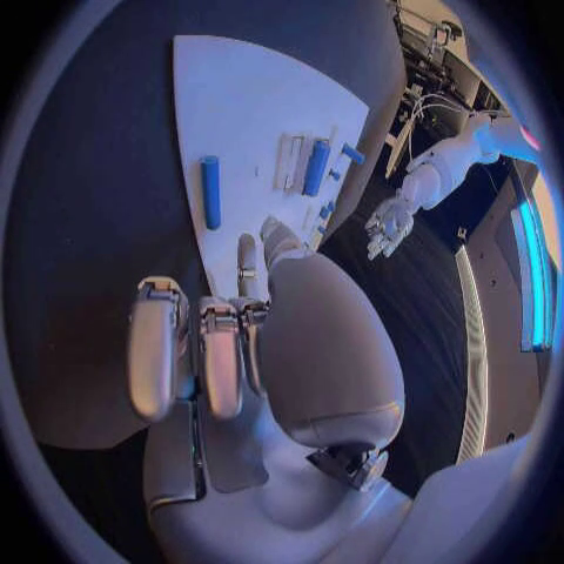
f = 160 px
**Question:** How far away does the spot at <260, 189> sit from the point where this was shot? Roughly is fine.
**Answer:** Roughly 17 cm.

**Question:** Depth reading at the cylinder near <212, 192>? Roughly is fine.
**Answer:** Roughly 12 cm.

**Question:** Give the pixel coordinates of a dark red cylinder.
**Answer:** I can't tell, because I don't see any dark red cylinder.

